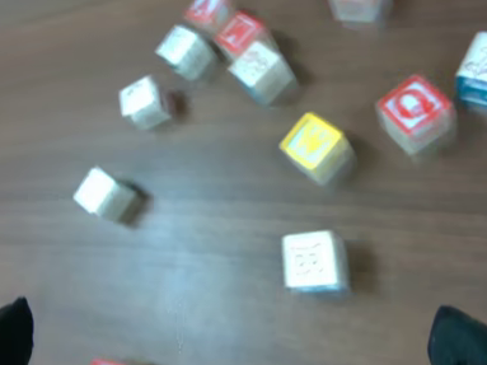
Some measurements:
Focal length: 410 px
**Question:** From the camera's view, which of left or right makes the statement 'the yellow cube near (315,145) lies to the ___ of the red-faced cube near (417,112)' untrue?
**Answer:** right

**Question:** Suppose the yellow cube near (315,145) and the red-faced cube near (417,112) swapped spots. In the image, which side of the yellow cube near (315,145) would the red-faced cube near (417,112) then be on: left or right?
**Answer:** left

